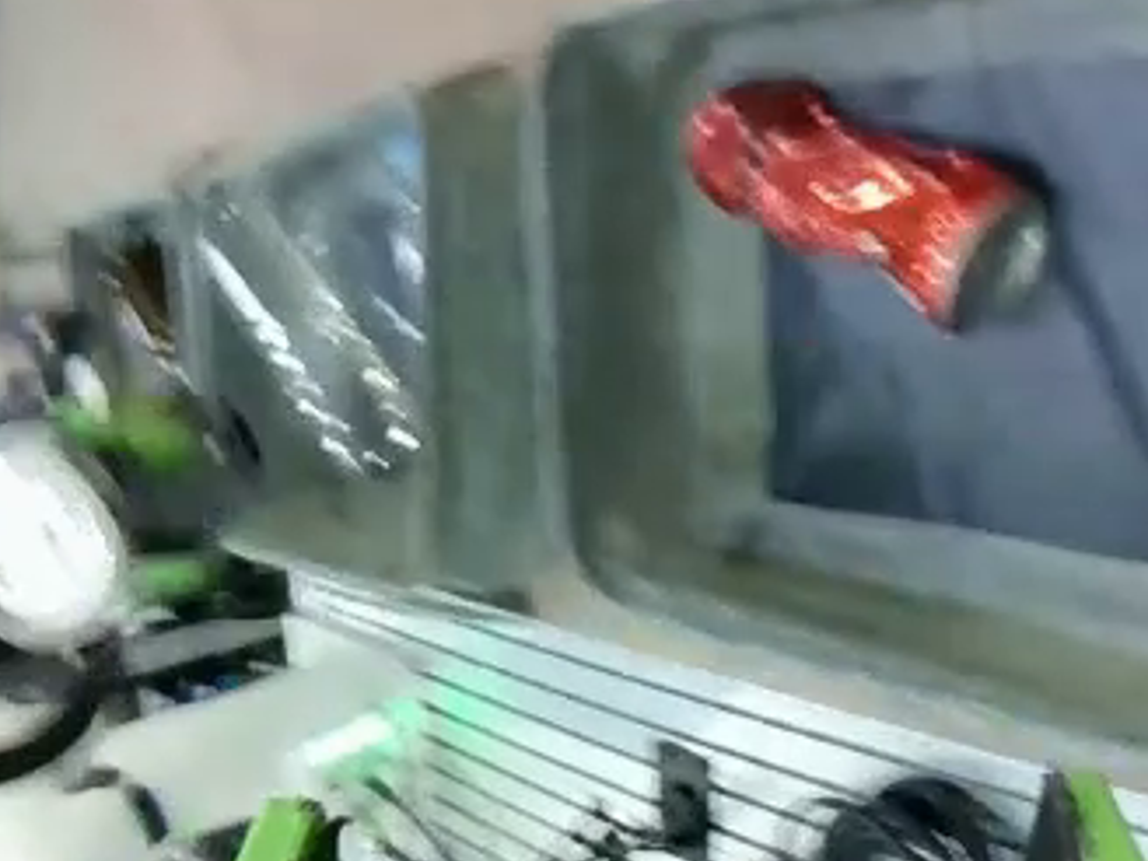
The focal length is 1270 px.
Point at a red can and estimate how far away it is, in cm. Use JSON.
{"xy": [862, 201], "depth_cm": 39.9}
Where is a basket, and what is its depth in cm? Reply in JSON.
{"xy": [1072, 400], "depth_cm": 40.0}
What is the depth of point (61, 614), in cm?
34.8
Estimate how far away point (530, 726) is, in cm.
94.4
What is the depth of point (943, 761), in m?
0.65
